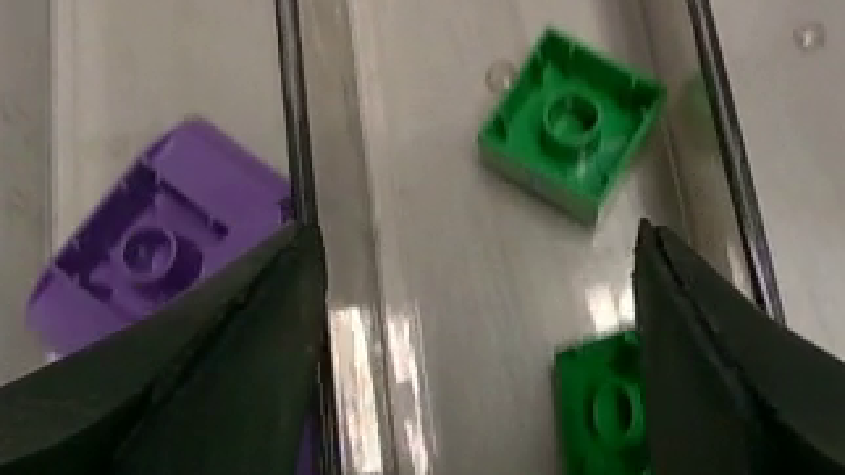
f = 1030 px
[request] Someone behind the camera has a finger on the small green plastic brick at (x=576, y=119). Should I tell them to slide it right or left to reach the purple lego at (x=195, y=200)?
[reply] left
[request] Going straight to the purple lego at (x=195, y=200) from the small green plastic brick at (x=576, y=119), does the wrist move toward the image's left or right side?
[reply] left
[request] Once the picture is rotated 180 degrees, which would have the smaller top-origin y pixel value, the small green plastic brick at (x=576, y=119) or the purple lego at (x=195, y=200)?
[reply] the purple lego
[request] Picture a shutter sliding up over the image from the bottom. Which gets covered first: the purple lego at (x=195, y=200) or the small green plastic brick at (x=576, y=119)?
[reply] the purple lego
